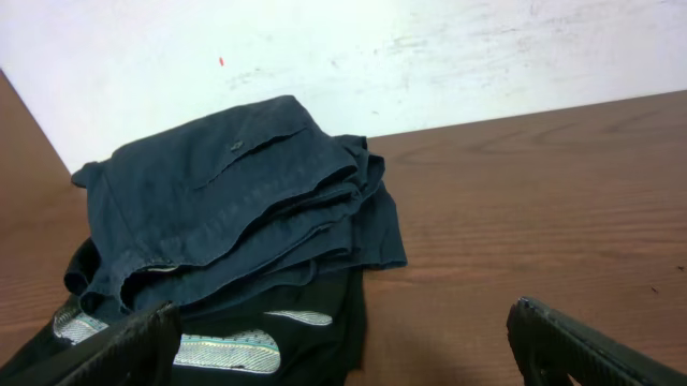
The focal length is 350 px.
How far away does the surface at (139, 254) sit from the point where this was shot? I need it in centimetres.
26.2 cm
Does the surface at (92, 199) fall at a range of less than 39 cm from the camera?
Yes
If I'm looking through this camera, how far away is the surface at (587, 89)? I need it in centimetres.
56.8 cm
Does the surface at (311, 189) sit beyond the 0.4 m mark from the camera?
No
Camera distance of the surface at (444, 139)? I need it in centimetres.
55.9 cm
